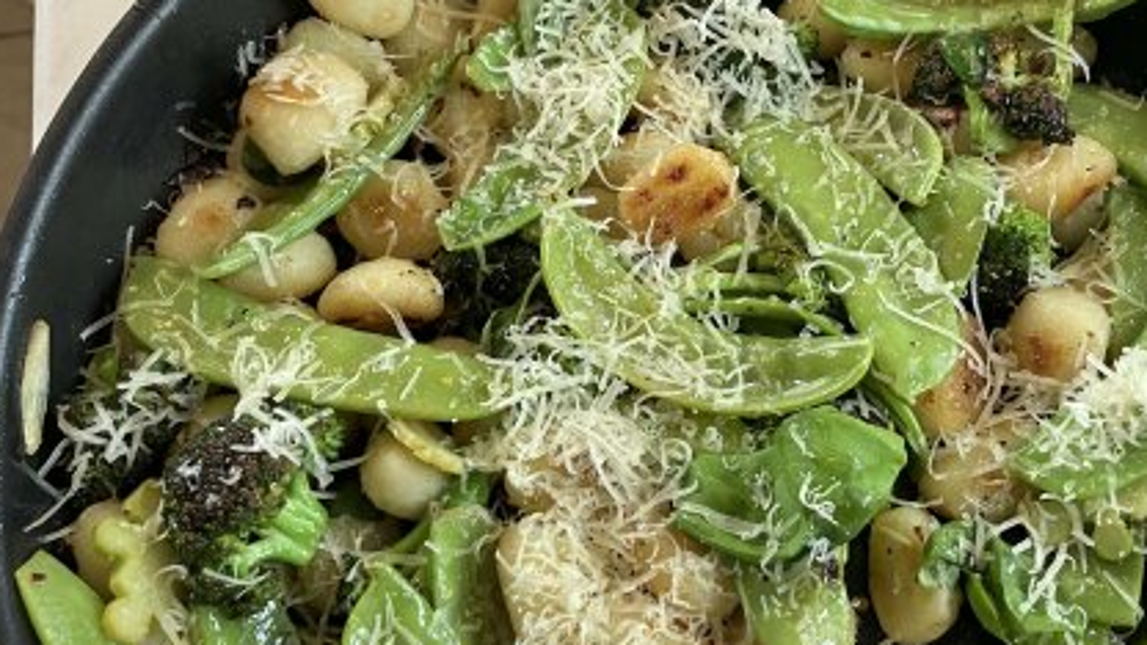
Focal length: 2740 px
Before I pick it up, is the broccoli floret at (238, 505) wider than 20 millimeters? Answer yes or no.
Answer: yes
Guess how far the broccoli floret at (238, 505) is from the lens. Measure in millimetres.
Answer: approx. 535 millimeters
